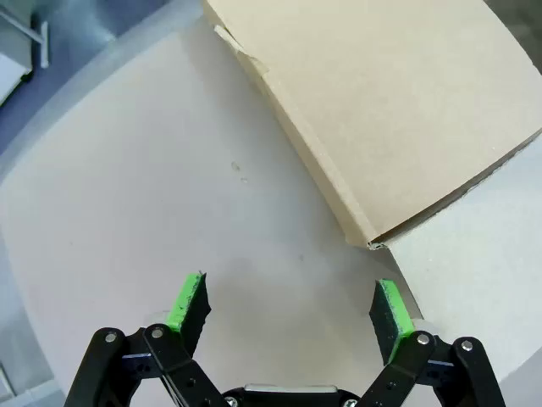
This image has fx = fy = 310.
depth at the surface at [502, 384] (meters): 0.199
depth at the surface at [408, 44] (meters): 0.135
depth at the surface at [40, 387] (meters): 0.272
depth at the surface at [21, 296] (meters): 0.283
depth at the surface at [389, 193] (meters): 0.130
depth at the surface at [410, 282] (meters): 0.127
